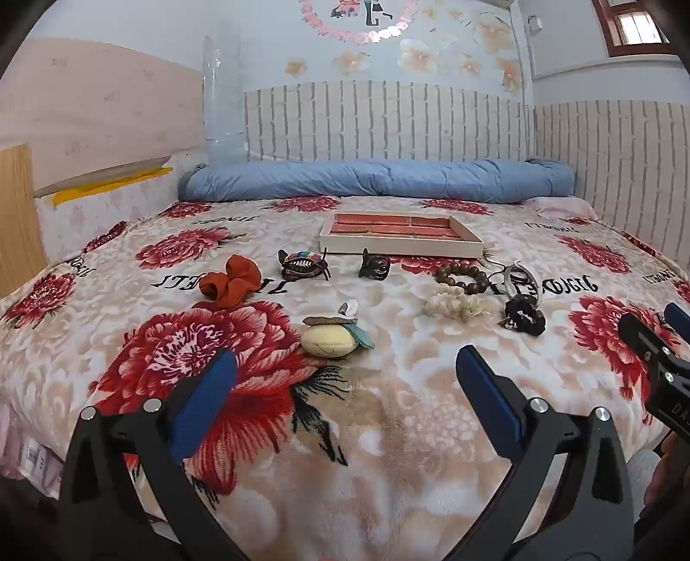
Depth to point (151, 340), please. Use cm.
around 25.3 centimetres
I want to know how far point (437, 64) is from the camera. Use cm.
around 113.6 centimetres
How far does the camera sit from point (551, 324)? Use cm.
around 27.9 centimetres
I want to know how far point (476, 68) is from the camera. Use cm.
around 111.2 centimetres
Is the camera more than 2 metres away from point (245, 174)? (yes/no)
no
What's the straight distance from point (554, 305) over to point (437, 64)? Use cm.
around 153.7 centimetres
